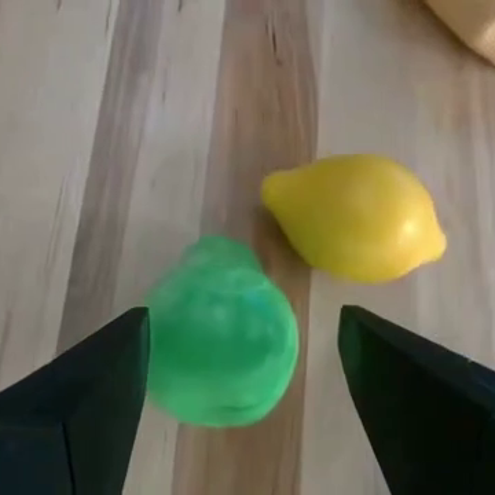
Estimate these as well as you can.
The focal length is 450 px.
the yellow lemon real width:
48 millimetres
the green toy fruit camera range:
118 millimetres
direct distance the yellow lemon at (355, 217)–the green toy fruit at (220, 343):
59 millimetres
